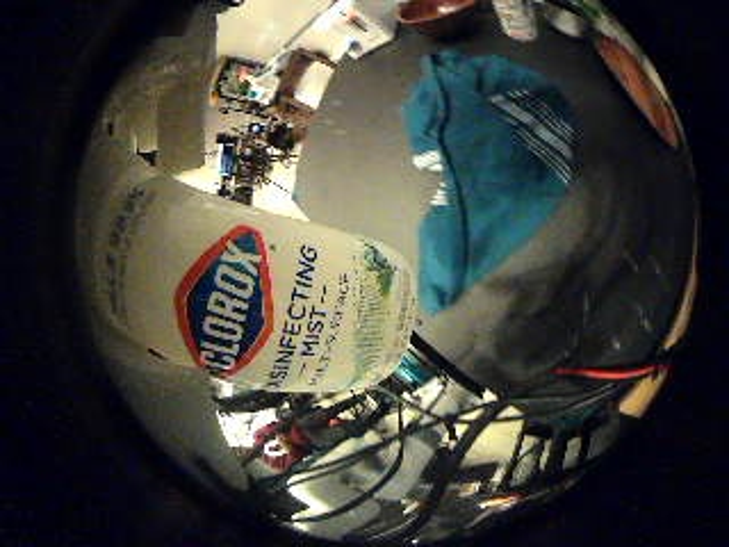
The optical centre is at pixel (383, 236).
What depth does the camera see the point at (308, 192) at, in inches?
20.7
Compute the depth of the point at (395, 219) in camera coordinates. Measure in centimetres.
32.2
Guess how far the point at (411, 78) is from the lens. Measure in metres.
0.290
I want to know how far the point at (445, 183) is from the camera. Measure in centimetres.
24.3
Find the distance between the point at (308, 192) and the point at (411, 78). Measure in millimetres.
441
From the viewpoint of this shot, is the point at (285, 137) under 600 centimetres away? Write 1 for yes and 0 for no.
1
